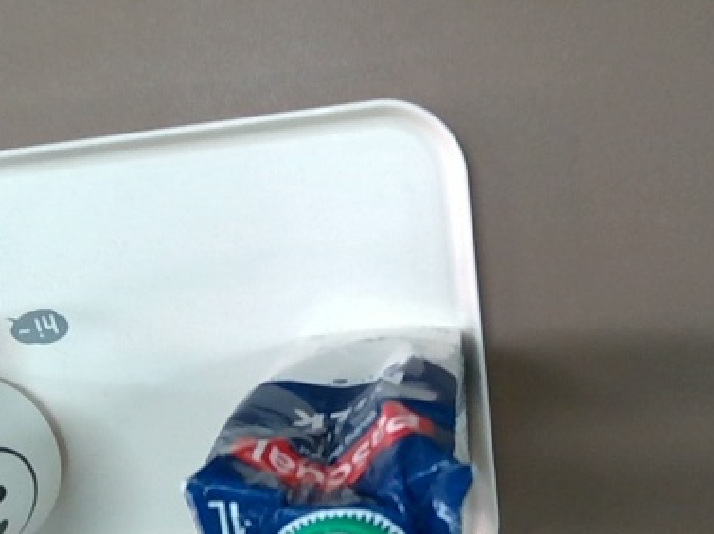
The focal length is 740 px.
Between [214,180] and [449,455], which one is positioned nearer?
[449,455]

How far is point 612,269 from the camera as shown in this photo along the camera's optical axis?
0.318 metres

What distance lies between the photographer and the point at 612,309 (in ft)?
1.047

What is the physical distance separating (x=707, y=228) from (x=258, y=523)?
0.250 m

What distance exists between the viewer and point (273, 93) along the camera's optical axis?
328mm

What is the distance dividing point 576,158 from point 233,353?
0.175 meters

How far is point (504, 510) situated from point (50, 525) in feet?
0.726

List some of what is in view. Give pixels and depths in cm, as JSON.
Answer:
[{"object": "blue carton", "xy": [351, 491], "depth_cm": 14.9}]

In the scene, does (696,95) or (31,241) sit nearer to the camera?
(696,95)

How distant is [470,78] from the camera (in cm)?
32.0

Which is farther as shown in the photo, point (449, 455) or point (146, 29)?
point (146, 29)

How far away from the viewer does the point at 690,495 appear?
320mm

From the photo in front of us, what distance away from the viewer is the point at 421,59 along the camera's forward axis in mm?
322

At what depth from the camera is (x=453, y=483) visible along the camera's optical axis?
145mm

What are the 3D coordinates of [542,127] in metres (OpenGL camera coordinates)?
(0.079, 0.059, -0.318)

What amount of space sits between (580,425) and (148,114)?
238 mm

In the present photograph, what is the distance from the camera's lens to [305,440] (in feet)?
0.555

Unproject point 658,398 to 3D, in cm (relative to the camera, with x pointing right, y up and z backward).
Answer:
(13.4, -5.9, -31.9)
